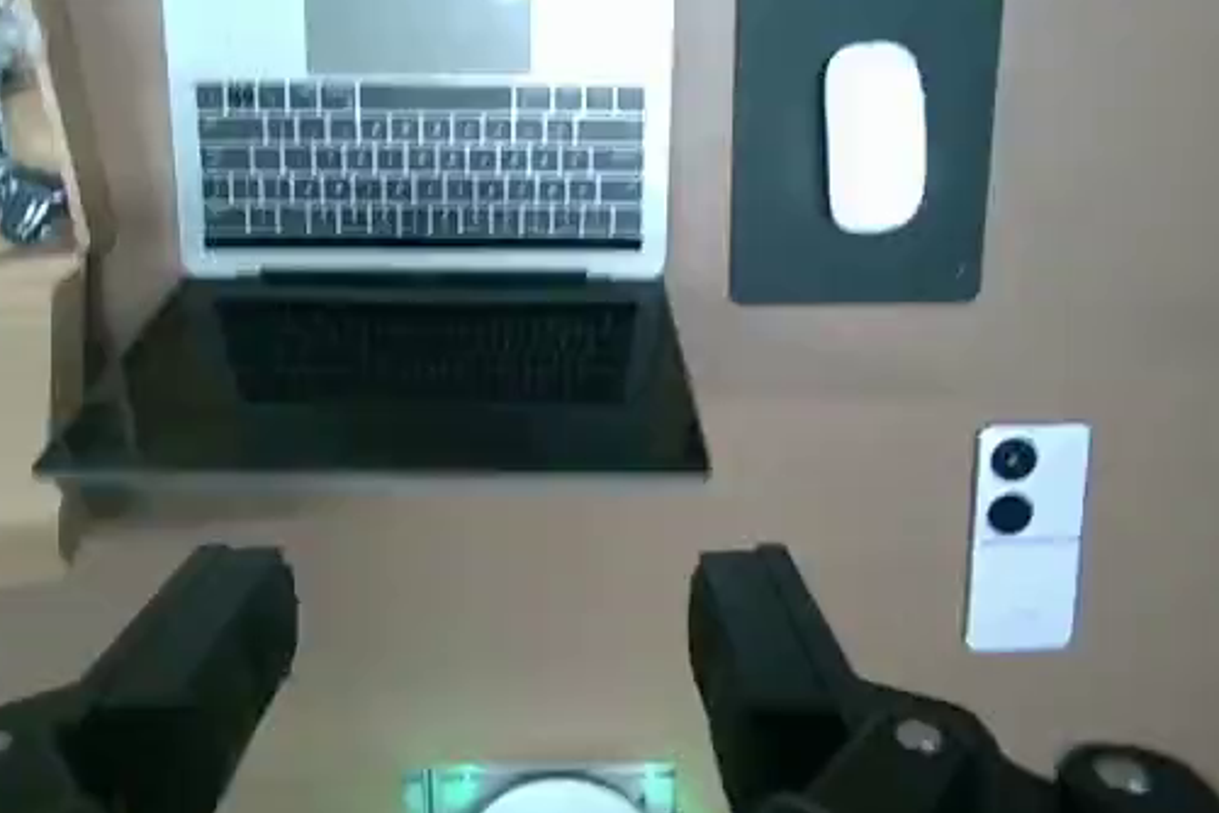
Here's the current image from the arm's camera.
| est. length of the white mouse at (874,98) | 0.11 m. |
| the white mouse at (874,98)_width | 0.06 m. |
